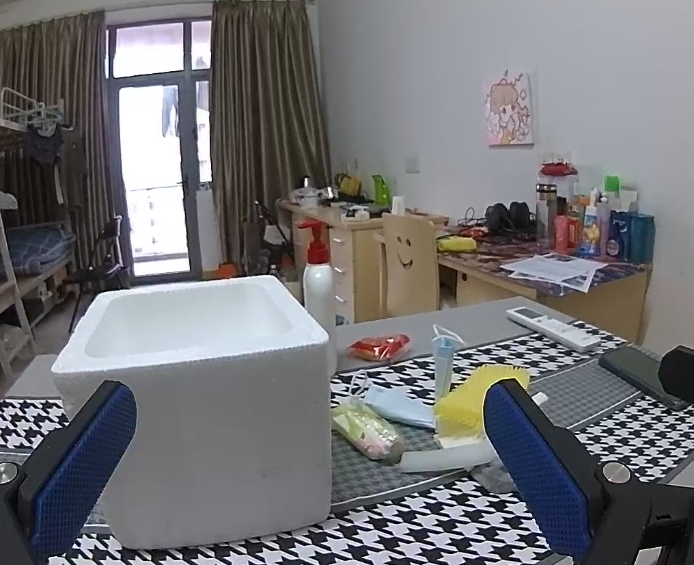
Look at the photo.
Q1. am i right that point (x=287, y=214) is further from camera than point (x=490, y=491)
(yes/no)
A1. Yes.

Q2. depth of point (x=248, y=554)
A2. Approx. 10.2 inches.

Q3. Please verify whether the lens is less than 80 inches from point (x=211, y=150). (yes/no)
A3. No.

Q4. Point (x=388, y=557) is how far from the camera?
A4. Approx. 10.2 inches.

Q5. How much distance separates the camera from point (x=160, y=540)?
A5. Approx. 9.7 inches.

Q6. Let me know whether point (x=159, y=182) is farther from the camera than 300 inches. (yes/no)
A6. No.

Q7. How far from point (x=159, y=182) is point (x=160, y=540)?
A7. Approx. 157.8 inches.

Q8. how far between point (x=287, y=214) and point (x=211, y=150)
A8. Approx. 38.9 inches.

